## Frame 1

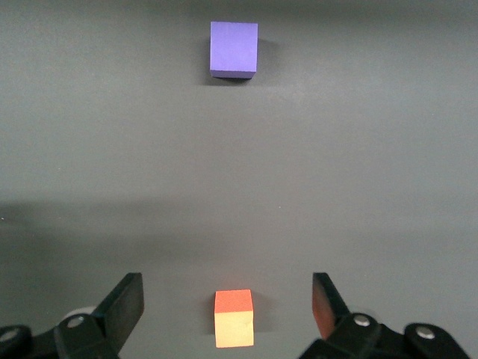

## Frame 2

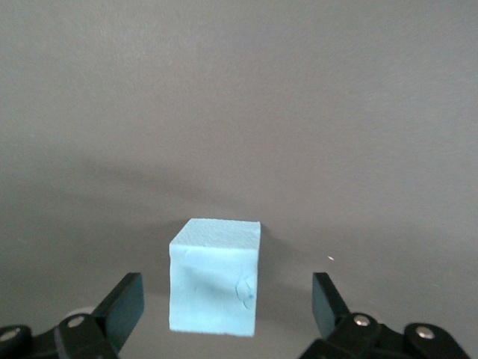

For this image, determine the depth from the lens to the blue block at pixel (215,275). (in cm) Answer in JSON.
{"result_cm": 18}
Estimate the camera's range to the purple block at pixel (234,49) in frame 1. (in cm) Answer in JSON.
{"result_cm": 38}
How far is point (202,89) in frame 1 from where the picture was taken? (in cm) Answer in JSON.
{"result_cm": 44}
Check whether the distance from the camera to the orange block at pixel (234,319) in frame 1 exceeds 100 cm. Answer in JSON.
{"result": false}
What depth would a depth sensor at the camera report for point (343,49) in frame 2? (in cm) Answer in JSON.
{"result_cm": 22}
